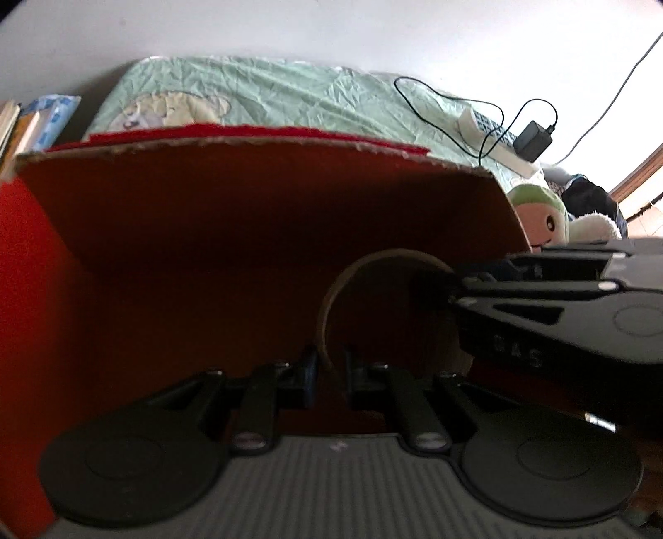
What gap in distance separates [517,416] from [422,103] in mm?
544

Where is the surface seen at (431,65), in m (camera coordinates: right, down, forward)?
(0.175, -0.402, 0.473)

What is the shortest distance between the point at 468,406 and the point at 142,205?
0.179 m

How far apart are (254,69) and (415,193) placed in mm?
368

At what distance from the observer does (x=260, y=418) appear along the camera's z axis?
0.066m

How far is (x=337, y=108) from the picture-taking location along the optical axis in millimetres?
383

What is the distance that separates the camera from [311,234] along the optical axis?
0.214 m

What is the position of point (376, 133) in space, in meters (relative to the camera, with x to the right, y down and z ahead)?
(0.048, -0.190, 0.381)

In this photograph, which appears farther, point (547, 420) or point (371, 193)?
point (371, 193)

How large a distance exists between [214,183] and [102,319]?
0.143 m

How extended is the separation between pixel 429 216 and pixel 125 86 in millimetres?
438

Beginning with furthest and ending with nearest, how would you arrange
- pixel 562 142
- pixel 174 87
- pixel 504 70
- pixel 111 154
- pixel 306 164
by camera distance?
pixel 562 142 → pixel 504 70 → pixel 174 87 → pixel 306 164 → pixel 111 154

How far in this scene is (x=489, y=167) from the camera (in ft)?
1.448

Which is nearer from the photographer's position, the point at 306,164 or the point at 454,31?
the point at 306,164

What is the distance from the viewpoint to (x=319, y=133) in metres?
0.142

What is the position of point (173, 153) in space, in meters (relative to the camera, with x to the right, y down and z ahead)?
(-0.078, -0.057, 0.120)

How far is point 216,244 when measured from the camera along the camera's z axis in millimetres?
198

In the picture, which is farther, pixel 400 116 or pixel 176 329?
pixel 400 116

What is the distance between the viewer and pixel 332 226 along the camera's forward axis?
209 mm

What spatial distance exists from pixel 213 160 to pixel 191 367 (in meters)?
0.140

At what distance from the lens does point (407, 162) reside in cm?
16.4

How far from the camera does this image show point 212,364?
0.643ft

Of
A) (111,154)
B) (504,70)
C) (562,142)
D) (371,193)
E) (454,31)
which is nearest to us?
(111,154)
